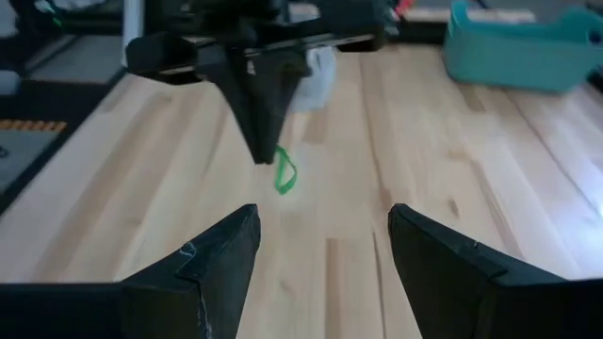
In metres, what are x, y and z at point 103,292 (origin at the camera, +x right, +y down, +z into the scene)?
(-0.022, 0.014, 0.034)

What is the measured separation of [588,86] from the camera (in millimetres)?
459

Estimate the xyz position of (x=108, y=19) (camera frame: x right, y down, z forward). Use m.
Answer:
(-0.372, -0.286, 0.591)

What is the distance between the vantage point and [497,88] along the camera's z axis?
1.494ft

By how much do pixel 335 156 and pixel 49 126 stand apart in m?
1.973

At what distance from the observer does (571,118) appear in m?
0.405

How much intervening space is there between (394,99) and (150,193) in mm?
337

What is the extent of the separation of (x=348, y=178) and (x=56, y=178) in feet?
1.039

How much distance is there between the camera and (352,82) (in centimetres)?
46.7

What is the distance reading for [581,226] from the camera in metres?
0.289

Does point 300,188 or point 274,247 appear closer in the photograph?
point 274,247

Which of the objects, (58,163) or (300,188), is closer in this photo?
(300,188)

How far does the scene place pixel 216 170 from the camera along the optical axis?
1.111 ft

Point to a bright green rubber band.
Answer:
(285, 176)

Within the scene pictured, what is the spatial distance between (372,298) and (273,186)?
14.4 centimetres

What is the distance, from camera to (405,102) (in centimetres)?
43.1

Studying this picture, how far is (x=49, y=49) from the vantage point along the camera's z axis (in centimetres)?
233.6

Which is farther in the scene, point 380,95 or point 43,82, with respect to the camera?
point 43,82
